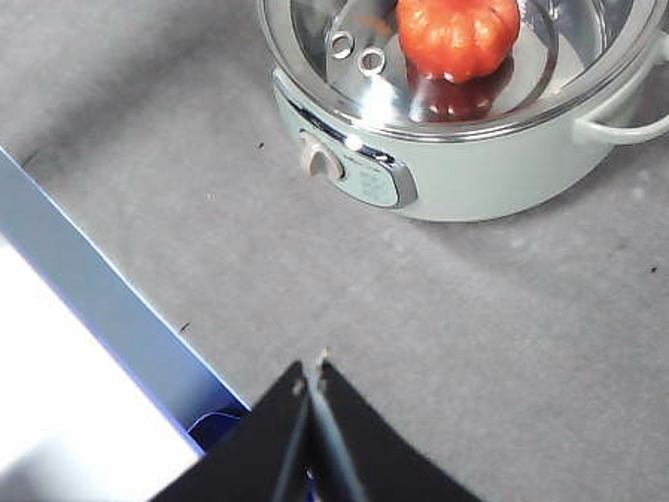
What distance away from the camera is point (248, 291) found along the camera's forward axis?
0.500 m

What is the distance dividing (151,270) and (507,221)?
0.887ft

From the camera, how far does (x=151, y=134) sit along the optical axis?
56.3 cm

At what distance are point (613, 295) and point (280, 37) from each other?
272 millimetres

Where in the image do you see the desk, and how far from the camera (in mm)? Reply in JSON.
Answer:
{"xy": [538, 341], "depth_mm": 449}

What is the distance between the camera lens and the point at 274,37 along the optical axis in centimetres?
41.6

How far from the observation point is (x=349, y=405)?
0.357 ft

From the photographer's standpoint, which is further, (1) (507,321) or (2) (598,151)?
(1) (507,321)

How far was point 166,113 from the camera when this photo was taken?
1.860 feet

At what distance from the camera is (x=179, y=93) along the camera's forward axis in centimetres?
57.2

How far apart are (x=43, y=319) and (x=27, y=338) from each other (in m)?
0.019

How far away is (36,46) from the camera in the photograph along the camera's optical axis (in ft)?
2.033

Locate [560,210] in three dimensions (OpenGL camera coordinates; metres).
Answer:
(0.158, 0.028, -0.475)

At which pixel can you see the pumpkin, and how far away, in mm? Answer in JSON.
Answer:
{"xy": [459, 17], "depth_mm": 425}

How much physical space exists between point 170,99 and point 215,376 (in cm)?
24.4

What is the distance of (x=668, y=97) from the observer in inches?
19.19

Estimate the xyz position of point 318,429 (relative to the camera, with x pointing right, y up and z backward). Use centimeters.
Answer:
(-0.3, -3.0, -11.1)

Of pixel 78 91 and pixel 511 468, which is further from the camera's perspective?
pixel 78 91

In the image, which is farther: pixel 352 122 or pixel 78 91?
pixel 78 91
